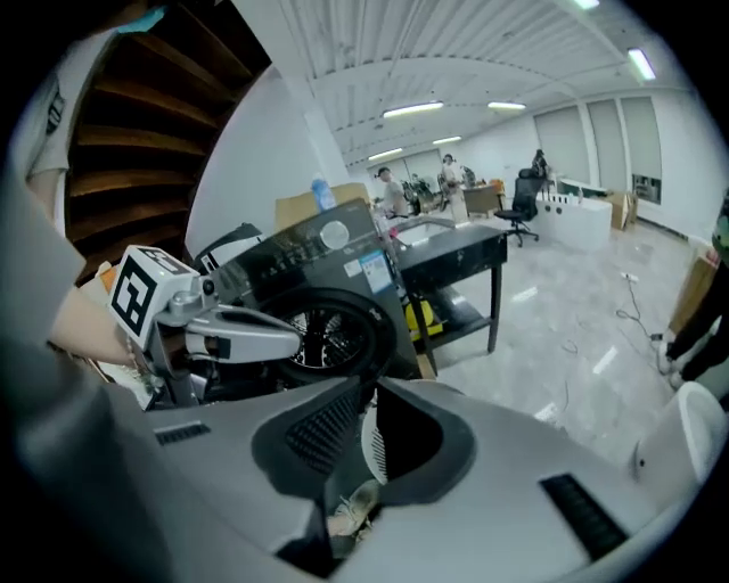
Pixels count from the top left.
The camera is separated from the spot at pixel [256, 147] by 39.8 inches.
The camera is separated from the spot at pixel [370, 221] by 16.0 inches.
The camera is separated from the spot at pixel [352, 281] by 17.3 inches.
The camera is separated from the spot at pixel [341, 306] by 18.8 inches.
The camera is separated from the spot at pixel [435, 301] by 45.8 inches.
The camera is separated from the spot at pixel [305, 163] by 45.3 inches.
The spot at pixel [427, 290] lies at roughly 26.9 inches from the camera.
